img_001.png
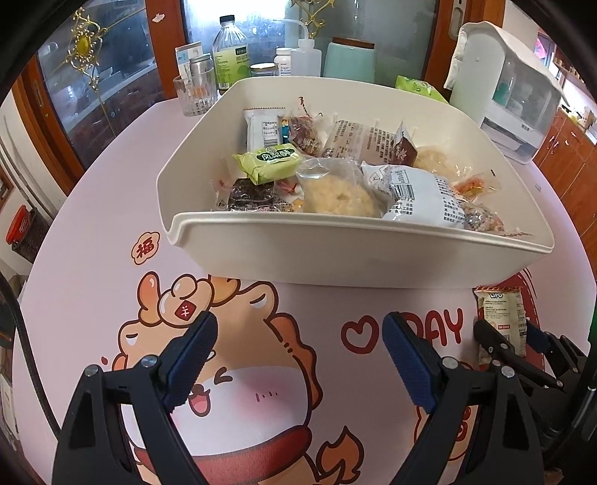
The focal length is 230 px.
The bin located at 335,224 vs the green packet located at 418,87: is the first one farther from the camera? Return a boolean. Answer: false
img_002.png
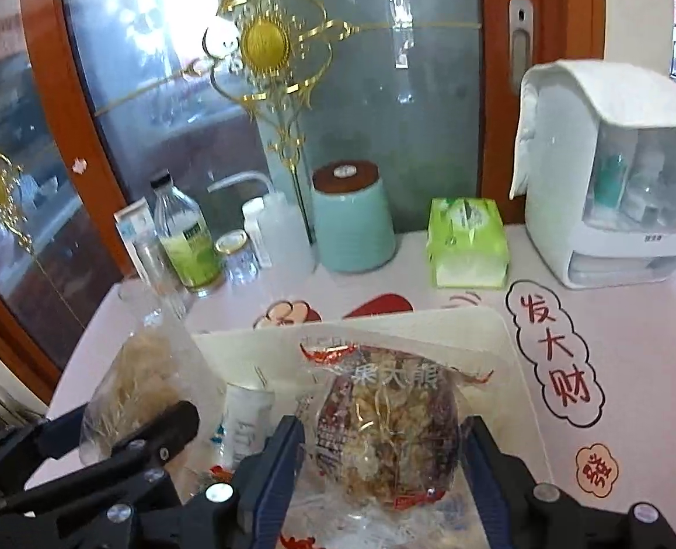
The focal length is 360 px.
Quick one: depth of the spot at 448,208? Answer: 48.2 cm
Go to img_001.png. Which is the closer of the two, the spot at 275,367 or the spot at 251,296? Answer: the spot at 275,367
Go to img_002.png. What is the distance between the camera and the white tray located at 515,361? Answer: 25.4 cm
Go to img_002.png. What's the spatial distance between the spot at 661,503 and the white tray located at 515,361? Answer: 22.9 cm
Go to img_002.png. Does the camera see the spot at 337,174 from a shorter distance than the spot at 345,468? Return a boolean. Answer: false
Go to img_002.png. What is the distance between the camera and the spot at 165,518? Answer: 6.3 cm
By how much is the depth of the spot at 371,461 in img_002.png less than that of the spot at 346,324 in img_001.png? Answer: 7.4 cm
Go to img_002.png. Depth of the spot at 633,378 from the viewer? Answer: 29.0 cm
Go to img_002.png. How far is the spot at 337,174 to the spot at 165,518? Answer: 44.2 cm
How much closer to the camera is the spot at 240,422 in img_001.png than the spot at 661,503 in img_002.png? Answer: 5.3 cm
